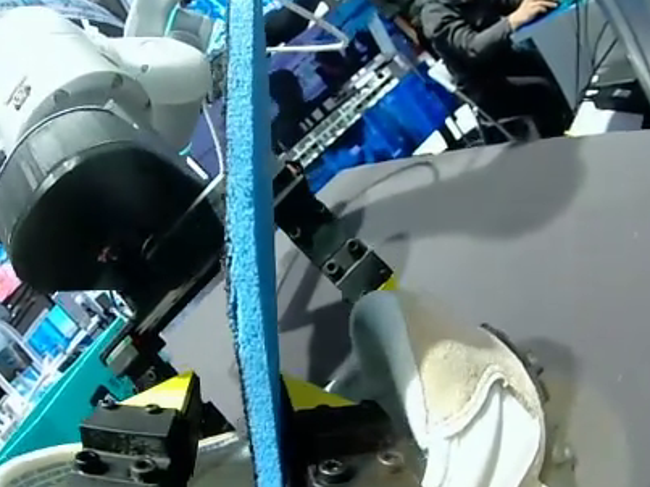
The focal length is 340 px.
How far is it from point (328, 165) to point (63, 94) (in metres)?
2.429

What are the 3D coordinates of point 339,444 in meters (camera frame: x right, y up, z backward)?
(0.006, -0.048, -0.072)

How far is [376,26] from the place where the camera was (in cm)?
202.0

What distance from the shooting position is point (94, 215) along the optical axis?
0.297 ft

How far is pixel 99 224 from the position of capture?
96 millimetres

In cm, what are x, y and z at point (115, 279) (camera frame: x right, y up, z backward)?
(-8.8, -1.6, -12.5)

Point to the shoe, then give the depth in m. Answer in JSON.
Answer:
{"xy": [466, 399], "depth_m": 0.068}

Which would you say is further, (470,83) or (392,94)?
(392,94)

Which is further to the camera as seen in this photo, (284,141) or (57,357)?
(57,357)

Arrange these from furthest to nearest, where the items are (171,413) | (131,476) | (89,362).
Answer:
(89,362)
(171,413)
(131,476)

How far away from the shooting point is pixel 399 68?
2390 mm

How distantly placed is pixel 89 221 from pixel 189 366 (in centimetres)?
50.6

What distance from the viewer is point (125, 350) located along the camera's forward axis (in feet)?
0.464

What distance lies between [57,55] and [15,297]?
6797 millimetres

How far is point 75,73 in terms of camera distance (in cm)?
12.8

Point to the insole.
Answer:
(252, 236)

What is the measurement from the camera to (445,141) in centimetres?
262.3

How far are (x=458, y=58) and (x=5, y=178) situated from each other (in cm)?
138.5

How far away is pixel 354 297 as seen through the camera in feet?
0.448
